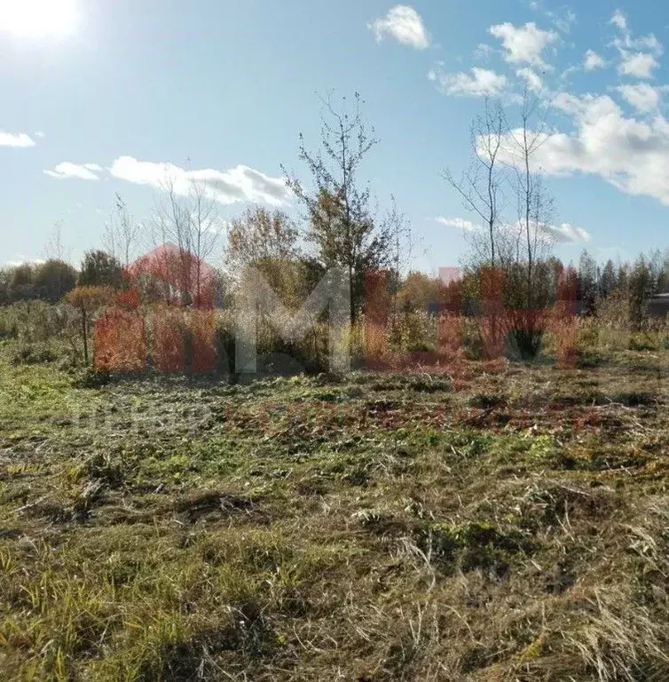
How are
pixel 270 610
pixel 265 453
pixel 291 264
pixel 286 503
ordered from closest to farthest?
pixel 270 610, pixel 286 503, pixel 265 453, pixel 291 264

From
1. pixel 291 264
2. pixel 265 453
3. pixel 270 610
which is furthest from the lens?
pixel 291 264

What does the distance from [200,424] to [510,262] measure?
7035 millimetres

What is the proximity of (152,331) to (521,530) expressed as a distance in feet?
28.4

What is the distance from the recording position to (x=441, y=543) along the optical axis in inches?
116

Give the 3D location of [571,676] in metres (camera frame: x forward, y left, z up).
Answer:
(2.02, -0.78, -1.11)

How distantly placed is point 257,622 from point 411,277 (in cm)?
1155

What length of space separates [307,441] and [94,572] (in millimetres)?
2393

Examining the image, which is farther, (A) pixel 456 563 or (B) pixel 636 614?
(A) pixel 456 563

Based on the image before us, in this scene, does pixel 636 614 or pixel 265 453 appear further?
pixel 265 453

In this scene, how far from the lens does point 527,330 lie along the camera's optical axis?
10.7m

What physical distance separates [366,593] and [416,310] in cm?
891

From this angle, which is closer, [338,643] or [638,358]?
[338,643]

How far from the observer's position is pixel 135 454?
4949mm

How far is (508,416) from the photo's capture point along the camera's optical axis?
18.1 feet

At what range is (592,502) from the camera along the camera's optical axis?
3236mm

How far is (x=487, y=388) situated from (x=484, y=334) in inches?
171

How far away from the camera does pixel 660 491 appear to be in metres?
3.36

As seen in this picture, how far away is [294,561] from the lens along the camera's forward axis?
2885 millimetres

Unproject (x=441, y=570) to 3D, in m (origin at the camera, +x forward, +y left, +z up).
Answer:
(2.76, -0.48, -1.03)

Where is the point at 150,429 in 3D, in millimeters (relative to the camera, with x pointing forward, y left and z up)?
(5859, 1761, -844)

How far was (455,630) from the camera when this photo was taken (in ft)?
7.64

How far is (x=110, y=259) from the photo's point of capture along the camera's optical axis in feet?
69.7
